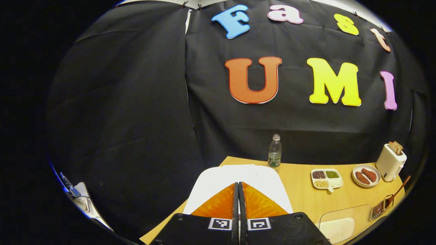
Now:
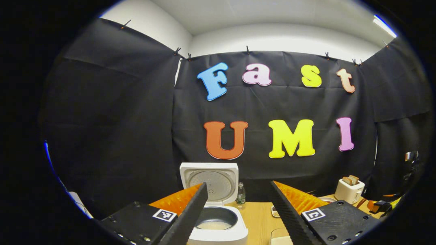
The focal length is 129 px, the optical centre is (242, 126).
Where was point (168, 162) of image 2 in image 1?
[183, 114]
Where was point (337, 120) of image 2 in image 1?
[381, 72]
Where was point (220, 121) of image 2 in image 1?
[245, 57]
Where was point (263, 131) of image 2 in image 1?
[302, 69]
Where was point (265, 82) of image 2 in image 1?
[296, 20]
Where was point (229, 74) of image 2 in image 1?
[250, 14]
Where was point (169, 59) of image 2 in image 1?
[175, 11]
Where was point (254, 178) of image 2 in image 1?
[290, 129]
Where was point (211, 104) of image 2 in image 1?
[232, 42]
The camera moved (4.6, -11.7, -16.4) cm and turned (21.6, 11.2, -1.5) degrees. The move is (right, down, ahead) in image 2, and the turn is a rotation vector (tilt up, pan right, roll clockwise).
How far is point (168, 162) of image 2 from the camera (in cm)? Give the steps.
Same point in image 1: (183, 114)
Lens distortion: too large to triangulate
Depth ≈ 79.5 cm
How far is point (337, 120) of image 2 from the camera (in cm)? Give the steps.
Same point in image 1: (381, 72)
Lens distortion: too large to triangulate
Depth ≈ 77.0 cm
